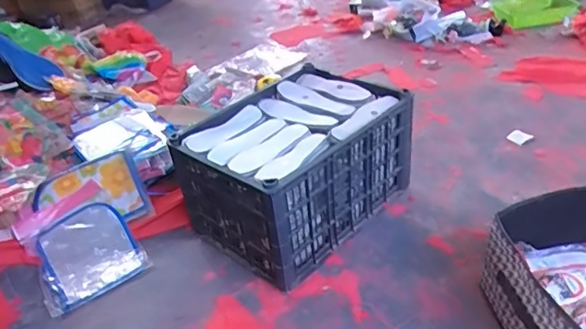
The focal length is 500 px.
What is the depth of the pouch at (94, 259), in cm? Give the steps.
Opposite edges: (44, 303), (142, 248)
Physical size: about 28.0 cm
Size in pixels = sqrt((142 - 44)^2 + (303 - 248)^2) = 112 px
Depth = focal length * physical size / size in pixels = 500 * 28.0 / 112 = 125.0 cm
